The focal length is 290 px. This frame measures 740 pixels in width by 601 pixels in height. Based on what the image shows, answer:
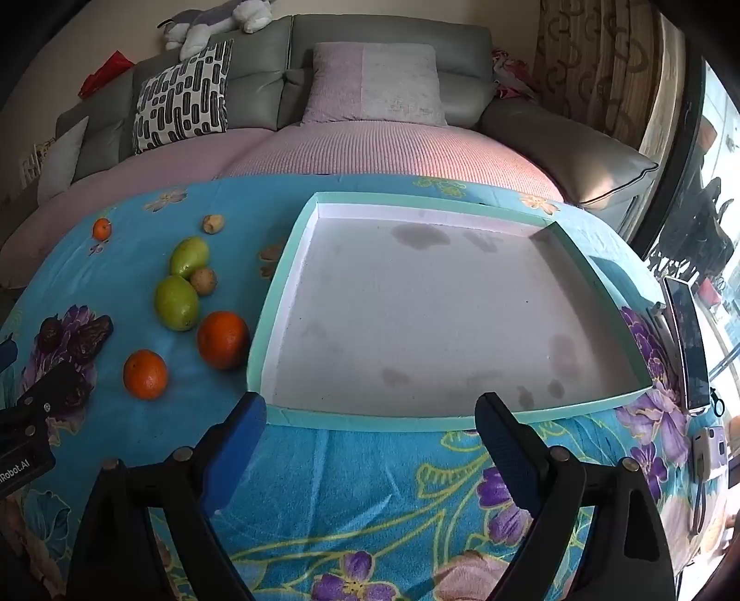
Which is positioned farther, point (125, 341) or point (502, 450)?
point (125, 341)

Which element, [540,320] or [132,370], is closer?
[132,370]

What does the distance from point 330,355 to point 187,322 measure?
4.54 inches

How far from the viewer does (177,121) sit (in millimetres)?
578

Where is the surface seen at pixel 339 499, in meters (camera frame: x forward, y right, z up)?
(0.126, -0.015, -0.095)

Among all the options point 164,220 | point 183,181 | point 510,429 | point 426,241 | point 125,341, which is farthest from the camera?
point 183,181

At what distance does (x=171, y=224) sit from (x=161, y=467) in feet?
1.161

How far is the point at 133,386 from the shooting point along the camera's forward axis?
0.138m

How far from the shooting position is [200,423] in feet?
0.482

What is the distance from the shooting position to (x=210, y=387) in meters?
0.164

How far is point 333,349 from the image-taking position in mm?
187

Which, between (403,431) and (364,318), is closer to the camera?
(403,431)

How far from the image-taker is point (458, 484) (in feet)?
0.431

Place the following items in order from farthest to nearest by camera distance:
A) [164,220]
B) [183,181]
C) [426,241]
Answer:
[183,181] → [164,220] → [426,241]

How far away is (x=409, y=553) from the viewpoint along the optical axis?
10.6 centimetres

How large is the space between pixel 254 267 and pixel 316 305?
84 millimetres

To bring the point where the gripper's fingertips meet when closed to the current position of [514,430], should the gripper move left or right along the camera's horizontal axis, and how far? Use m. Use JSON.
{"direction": "right", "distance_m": 0.046}

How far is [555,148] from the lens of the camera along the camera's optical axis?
0.486 metres

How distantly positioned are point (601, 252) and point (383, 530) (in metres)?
0.428

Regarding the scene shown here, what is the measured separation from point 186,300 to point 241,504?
149mm

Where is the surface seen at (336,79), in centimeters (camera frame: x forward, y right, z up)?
(58.5, -8.9, 67.3)

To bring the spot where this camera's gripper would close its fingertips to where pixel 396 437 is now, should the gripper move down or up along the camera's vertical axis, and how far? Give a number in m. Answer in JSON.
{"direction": "down", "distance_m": 0.032}

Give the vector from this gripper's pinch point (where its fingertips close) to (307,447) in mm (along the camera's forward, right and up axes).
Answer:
(16, -35, -36)

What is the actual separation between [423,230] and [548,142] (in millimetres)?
576

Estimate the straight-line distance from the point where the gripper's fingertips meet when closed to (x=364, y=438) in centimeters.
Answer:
3.8

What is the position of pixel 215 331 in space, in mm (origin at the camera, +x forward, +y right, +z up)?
(159, -96, -8)

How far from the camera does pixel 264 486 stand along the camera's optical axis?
0.417ft
